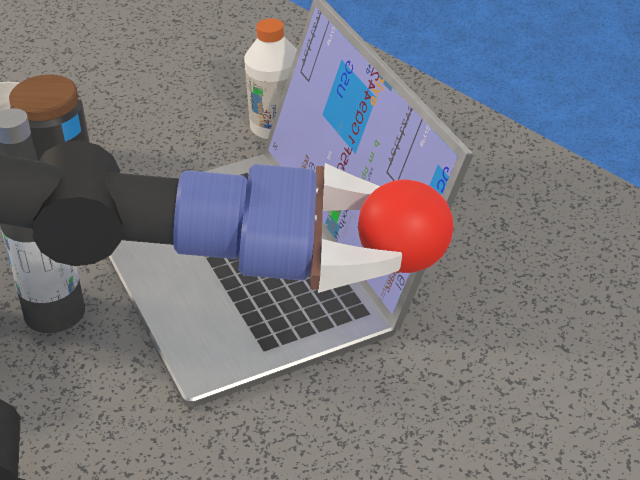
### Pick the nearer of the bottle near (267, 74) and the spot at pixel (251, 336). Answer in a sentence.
That would be the spot at pixel (251, 336).

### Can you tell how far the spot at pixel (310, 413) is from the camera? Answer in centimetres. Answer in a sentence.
It's roughly 114.2 cm from the lens.

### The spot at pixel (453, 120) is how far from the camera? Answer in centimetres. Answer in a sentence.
I'd say 148.5 cm.

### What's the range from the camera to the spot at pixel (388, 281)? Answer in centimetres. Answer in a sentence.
It's 121.3 cm away.

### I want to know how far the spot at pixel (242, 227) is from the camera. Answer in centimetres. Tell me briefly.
Somewhere near 85.4 cm.

